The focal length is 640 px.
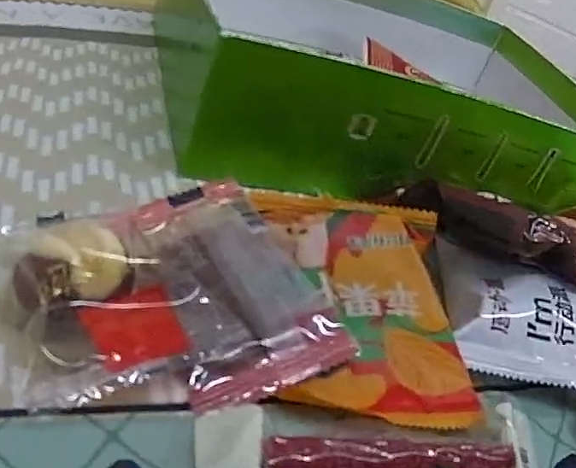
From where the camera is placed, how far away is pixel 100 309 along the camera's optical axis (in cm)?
16.9

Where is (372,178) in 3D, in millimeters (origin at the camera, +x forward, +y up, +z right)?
(303, 27, 40)

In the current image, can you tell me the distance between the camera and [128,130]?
0.982 ft

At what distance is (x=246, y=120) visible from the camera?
268 millimetres

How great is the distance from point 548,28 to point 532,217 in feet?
2.872

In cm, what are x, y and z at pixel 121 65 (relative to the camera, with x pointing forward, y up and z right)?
(35.5, 10.0, -9.6)

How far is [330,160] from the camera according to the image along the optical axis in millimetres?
292

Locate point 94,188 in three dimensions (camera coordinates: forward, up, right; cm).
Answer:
(25.4, 2.0, -7.9)

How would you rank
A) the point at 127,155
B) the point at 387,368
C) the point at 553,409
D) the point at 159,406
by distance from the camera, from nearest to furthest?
the point at 159,406 → the point at 387,368 → the point at 553,409 → the point at 127,155

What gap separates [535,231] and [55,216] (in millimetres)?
185

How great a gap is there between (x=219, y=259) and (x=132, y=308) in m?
0.049

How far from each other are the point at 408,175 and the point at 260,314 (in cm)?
13.8

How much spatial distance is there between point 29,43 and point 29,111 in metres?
0.088

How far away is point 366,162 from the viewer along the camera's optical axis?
0.972ft

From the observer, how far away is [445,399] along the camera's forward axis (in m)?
0.204

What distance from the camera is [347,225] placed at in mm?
240

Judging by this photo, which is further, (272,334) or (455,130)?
(455,130)

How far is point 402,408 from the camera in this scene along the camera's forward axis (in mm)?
196

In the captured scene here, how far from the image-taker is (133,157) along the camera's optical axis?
28.0 cm

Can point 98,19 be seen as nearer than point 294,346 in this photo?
No

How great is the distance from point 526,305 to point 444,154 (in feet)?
0.309

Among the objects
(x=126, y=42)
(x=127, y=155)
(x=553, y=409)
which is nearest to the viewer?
(x=553, y=409)
